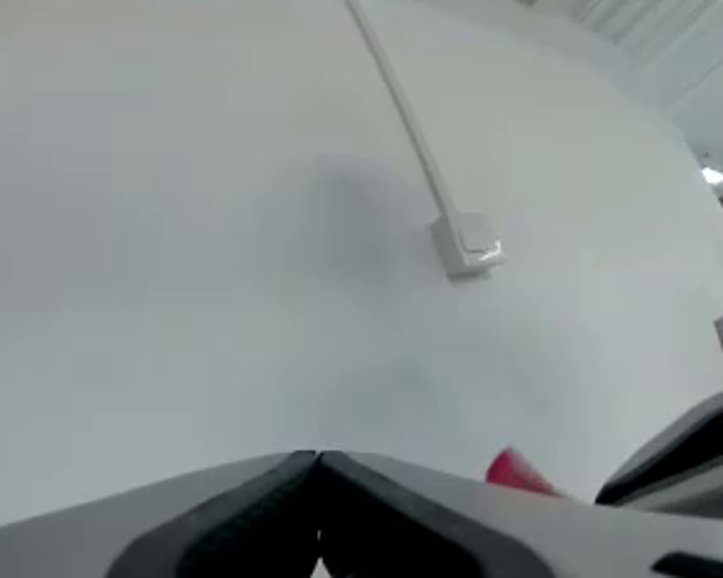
Question: Of the spot at pixel (594,166) and the spot at pixel (431,434), which one is farther from the camera?
a) the spot at pixel (594,166)
b) the spot at pixel (431,434)
Answer: a) the spot at pixel (594,166)

Question: what is distance between the spot at pixel (431,434) and the spot at pixel (206,419)
a) 0.119 m
b) 0.577 m
c) 0.263 m
Answer: c) 0.263 m

Question: Tell me how far into the scene the spot at pixel (206,419) sits, measured from the camera.
a) 0.345 m
b) 0.632 m
Answer: a) 0.345 m

